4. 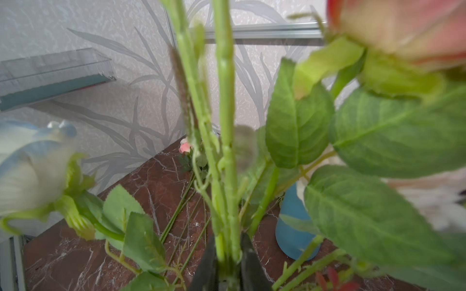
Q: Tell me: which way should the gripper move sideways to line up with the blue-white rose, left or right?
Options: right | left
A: left
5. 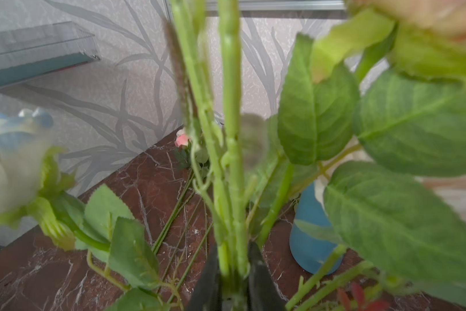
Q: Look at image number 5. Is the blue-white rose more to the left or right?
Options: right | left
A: left
